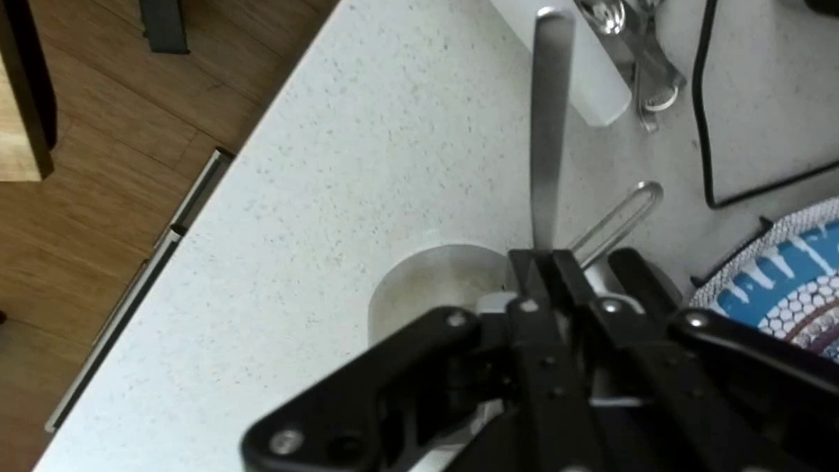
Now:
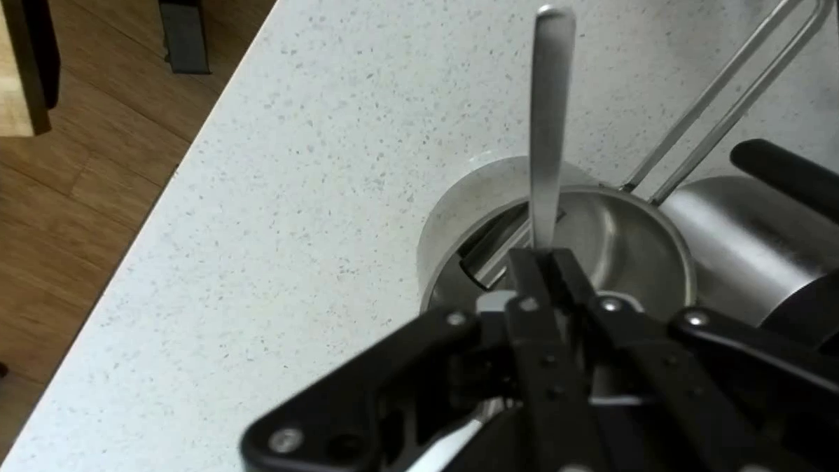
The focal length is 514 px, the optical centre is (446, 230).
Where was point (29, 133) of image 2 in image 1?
[37, 178]
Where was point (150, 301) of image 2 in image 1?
[156, 344]
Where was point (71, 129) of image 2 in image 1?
hidden
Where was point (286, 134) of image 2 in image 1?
[262, 229]
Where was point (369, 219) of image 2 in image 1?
[330, 286]
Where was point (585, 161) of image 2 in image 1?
[503, 243]
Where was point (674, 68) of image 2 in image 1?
[576, 178]
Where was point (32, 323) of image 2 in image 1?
[26, 276]
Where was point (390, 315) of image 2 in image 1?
[348, 351]
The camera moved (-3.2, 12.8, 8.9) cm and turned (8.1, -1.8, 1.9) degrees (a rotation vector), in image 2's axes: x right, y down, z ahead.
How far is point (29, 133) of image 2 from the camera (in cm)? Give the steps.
Match in image 1: (37, 178)
Lens distortion: small
Corrected for the turn = (37, 178) rotated by (-8.1, 1.8, -1.9) degrees = (63, 264)
Parallax in y = 264 - 133 = 131 px
Pixels from centre = 264 - 230 = 34 px
Depth = (focal length * move down - pixels from centre * move ahead) / parallax = (514 * 12.8 - 34 * 8.9) / 131 = (6579.2 - 302.6) / 131 = 6276.6 / 131 = 47.9 cm
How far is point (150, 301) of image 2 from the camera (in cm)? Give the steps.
Match in image 1: (156, 344)
Lens distortion: small
Corrected for the turn = (156, 344) rotated by (-8.1, 1.8, -1.9) degrees = (170, 430)
Parallax in y = 430 - 301 = 129 px
Pixels from centre = 430 - 230 = 200 px
Depth = (focal length * move down - pixels from centre * move ahead) / parallax = (514 * 12.8 - 200 * 8.9) / 129 = (6579.2 - 1780) / 129 = 4799.2 / 129 = 37.2 cm
